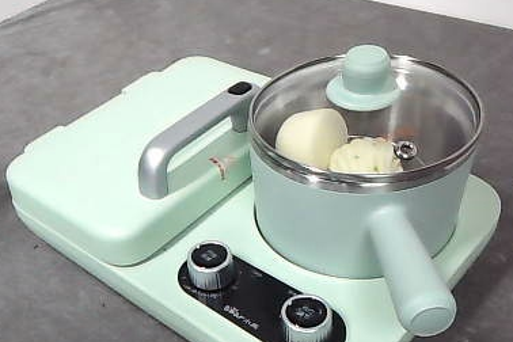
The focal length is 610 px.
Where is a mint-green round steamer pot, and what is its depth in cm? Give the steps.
Pixel: (338, 224)
Opposite edges: (253, 172), (460, 202)
Apparent size = sqrt((460 - 253)**2 + (202 - 172)**2) = 209 px
Physical size ~ 14.2 cm
Depth = focal length * physical size / apparent size = 610 * 14.2 / 209 = 41.4 cm
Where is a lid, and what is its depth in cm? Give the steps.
Pixel: (405, 99)
Opposite edges: (250, 118), (482, 118)
Apparent size = 482 - 250 = 232 px
Physical size ~ 15.4 cm
Depth = focal length * physical size / apparent size = 610 * 15.4 / 232 = 40.5 cm
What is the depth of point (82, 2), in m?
1.01
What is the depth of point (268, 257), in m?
0.46
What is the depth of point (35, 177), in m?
0.51
